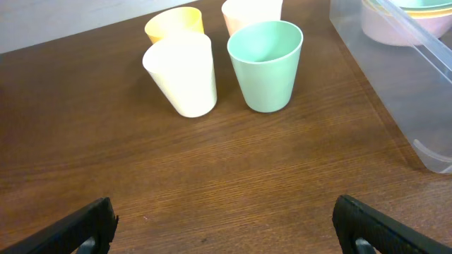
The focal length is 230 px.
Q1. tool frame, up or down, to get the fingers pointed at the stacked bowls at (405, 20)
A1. Go up.

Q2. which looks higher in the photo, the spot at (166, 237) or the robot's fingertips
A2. The robot's fingertips are higher in the photo.

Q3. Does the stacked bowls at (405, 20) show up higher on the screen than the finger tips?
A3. Yes.

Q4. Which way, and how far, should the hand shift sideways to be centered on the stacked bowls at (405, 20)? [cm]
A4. About 15.2cm right.

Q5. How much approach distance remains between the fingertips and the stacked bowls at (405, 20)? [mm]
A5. Around 142mm forward.

